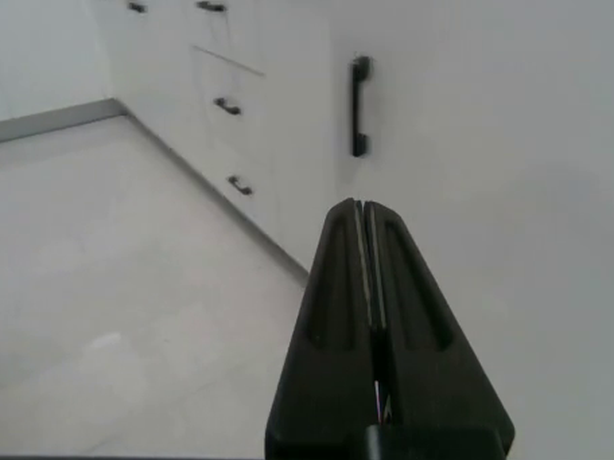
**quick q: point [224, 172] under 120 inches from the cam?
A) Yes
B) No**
A

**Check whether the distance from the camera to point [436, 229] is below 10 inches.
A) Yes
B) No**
B

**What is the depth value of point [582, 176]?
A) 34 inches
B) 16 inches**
B

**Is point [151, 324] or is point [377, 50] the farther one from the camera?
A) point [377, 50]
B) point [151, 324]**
B

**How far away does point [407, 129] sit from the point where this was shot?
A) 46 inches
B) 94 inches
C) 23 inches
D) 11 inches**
C

